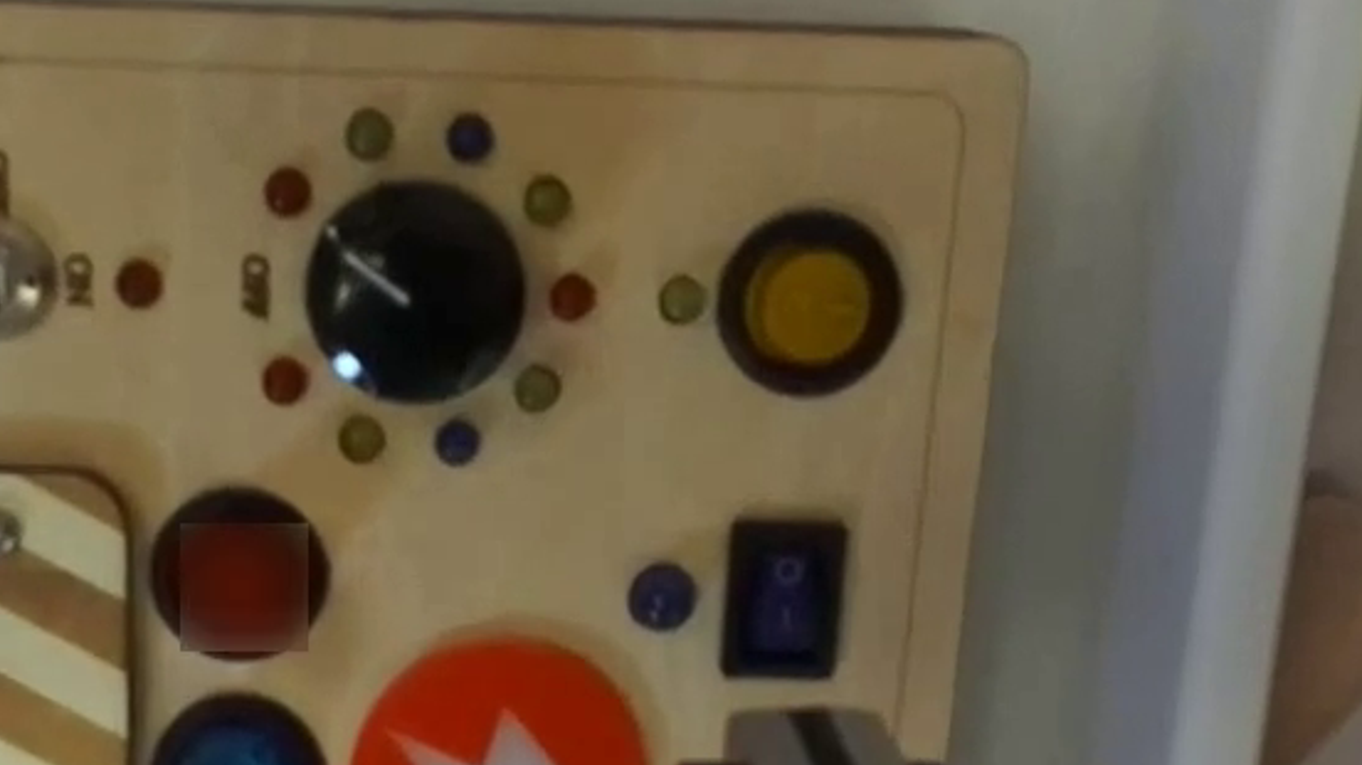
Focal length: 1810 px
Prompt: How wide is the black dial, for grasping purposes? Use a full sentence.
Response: A grasp on the black dial requires a jaw opening of about 2.6 cm.

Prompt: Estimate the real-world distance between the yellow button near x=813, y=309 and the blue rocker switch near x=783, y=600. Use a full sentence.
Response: As the crow flies, the yellow button to the blue rocker switch is 3.8 cm.

